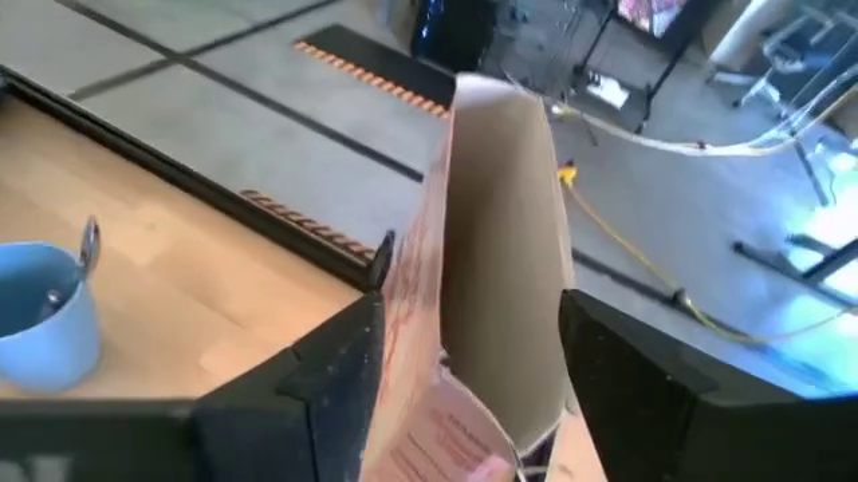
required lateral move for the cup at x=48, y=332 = left
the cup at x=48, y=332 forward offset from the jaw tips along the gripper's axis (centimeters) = 13.4
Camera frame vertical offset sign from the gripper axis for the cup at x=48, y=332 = down
